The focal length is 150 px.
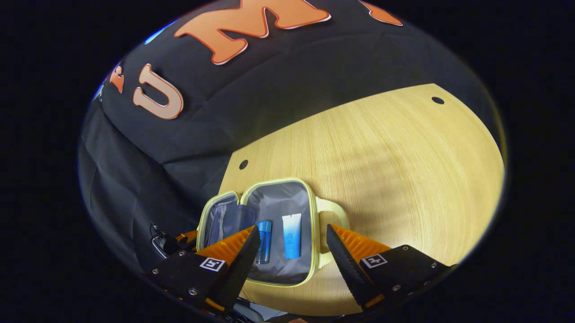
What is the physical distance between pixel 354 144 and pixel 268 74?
1.056 ft

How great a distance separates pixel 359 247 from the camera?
0.087 m

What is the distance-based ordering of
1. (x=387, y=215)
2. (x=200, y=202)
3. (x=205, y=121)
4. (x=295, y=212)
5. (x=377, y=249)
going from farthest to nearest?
1. (x=200, y=202)
2. (x=205, y=121)
3. (x=295, y=212)
4. (x=387, y=215)
5. (x=377, y=249)

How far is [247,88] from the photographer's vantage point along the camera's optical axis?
35.8 cm

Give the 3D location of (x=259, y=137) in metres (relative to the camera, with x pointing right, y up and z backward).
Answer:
(-0.120, 0.134, -0.579)

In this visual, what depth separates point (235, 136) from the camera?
55.2cm

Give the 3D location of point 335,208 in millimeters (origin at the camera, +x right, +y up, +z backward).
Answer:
(91, -93, -256)

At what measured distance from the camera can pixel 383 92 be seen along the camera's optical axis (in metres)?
0.372

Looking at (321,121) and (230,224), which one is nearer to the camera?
(230,224)

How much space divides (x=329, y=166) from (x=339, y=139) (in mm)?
101

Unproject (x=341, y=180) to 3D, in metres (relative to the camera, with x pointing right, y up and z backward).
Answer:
(0.126, -0.037, -0.324)

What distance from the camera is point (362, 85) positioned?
34.1cm

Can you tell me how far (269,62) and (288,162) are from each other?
34.4 centimetres

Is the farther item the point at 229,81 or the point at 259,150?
the point at 259,150

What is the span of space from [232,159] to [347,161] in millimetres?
524

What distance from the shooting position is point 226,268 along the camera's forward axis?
0.063m

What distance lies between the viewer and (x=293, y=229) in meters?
0.279

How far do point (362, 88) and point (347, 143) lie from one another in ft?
0.745

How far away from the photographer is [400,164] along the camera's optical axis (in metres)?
0.257

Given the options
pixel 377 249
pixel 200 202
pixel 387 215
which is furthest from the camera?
pixel 200 202

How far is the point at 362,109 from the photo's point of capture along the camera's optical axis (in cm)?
40.4

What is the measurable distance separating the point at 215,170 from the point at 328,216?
605 millimetres

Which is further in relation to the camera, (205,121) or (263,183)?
(205,121)
